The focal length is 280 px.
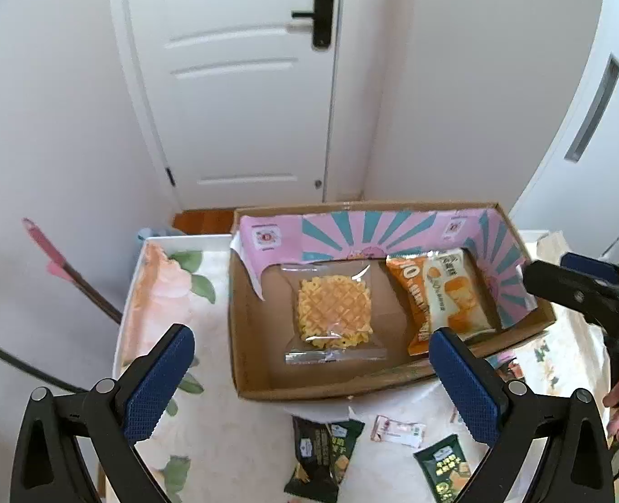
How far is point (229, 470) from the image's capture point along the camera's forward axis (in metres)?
0.206

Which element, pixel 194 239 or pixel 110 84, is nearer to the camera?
pixel 194 239

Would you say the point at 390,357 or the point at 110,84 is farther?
the point at 110,84

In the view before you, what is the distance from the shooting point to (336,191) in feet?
4.435

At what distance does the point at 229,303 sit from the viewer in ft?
0.689

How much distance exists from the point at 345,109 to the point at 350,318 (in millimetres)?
953

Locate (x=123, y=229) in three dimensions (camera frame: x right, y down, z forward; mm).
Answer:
(-730, -84, 916)

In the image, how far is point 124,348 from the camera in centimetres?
24.3

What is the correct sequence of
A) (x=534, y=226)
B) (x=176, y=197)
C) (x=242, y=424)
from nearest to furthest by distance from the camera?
(x=242, y=424) → (x=534, y=226) → (x=176, y=197)

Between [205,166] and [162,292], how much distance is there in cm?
98.4

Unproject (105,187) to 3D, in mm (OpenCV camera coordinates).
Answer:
(-724, -224, 780)

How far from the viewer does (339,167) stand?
1.231 metres

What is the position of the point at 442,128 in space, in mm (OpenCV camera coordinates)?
(311, -288, 559)

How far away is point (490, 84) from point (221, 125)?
0.968 meters

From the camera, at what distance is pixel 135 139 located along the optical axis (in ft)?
3.025

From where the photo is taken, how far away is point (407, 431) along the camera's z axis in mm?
233

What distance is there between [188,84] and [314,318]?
1005 mm

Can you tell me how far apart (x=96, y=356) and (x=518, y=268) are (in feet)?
3.588

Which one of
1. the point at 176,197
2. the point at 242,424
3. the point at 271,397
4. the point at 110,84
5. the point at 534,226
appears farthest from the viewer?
the point at 176,197

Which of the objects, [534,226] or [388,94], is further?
[388,94]

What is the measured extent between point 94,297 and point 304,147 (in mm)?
968

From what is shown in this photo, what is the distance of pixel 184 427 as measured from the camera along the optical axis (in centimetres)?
23.0

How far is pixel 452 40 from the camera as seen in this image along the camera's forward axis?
0.420 metres
